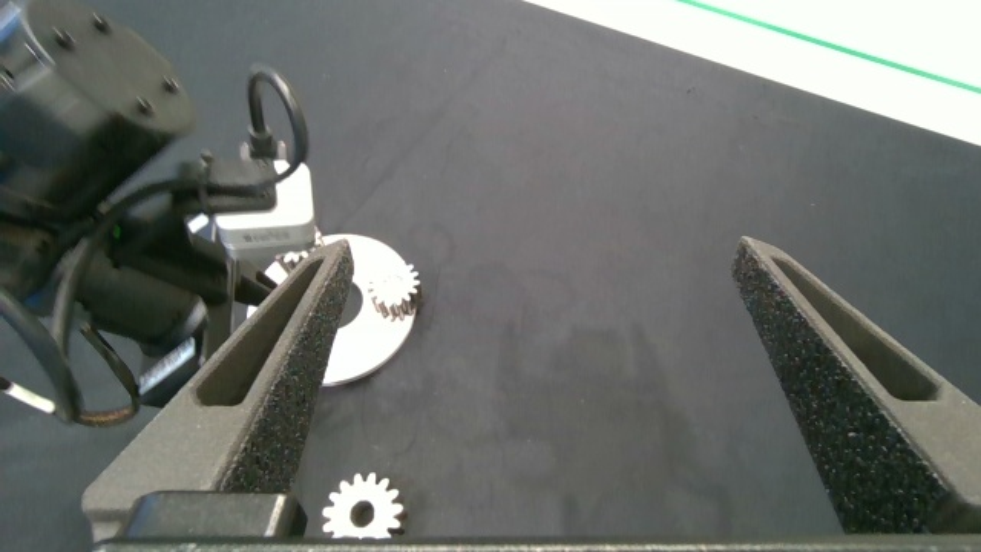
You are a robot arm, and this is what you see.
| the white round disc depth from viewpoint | 40 centimetres |
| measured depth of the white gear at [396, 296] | 40 centimetres |
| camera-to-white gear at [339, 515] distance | 34 centimetres |
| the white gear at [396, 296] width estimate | 4 centimetres |
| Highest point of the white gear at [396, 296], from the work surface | 3 centimetres |
